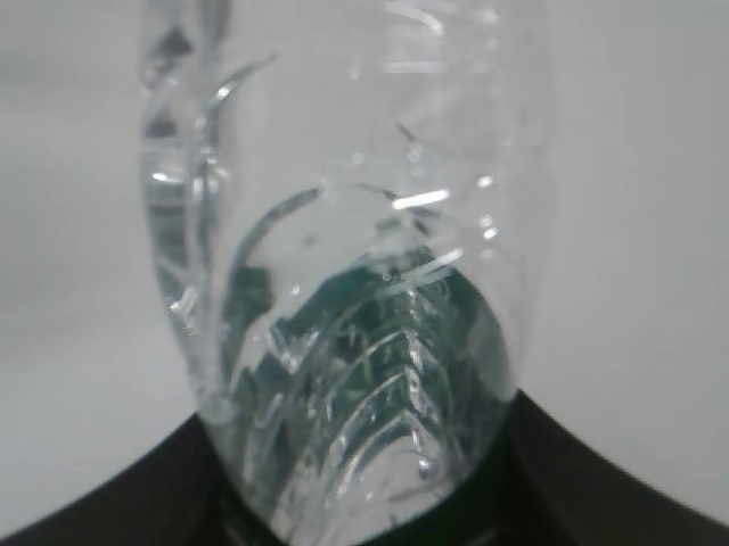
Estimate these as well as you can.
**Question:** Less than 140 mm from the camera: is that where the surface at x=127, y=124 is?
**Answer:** nope

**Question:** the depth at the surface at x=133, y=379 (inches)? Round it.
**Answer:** approx. 13 in

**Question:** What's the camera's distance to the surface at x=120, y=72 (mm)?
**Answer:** approx. 290 mm

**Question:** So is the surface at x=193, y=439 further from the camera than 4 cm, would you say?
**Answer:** yep

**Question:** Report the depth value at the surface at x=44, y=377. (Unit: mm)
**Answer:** approx. 277 mm

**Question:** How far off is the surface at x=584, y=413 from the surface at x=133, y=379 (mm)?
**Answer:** approx. 278 mm

